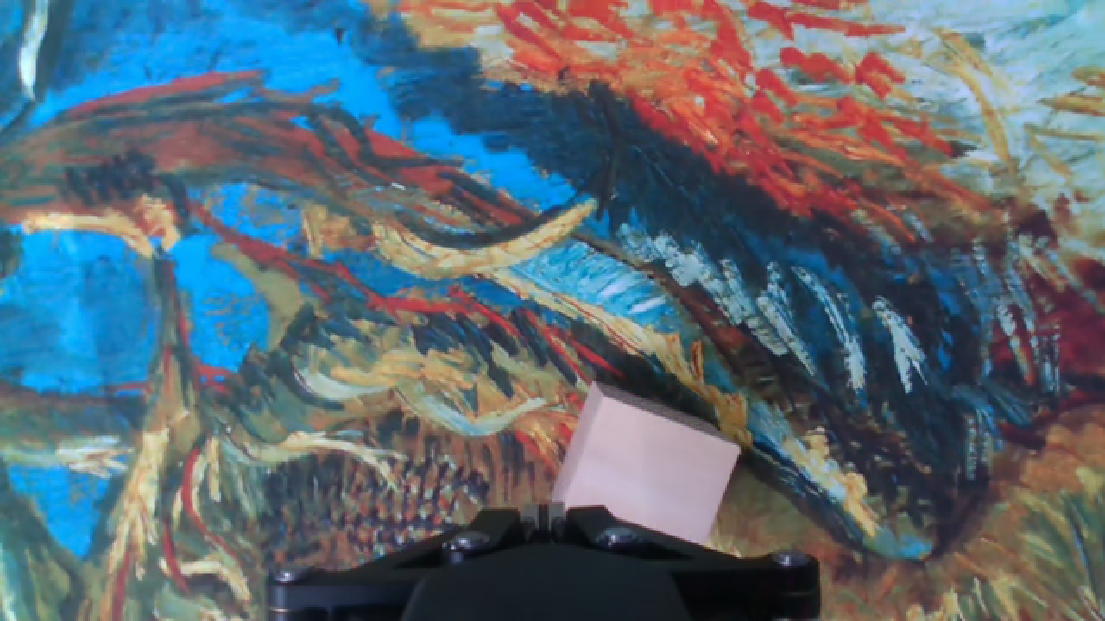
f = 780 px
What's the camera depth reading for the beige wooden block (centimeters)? 31.2 cm.
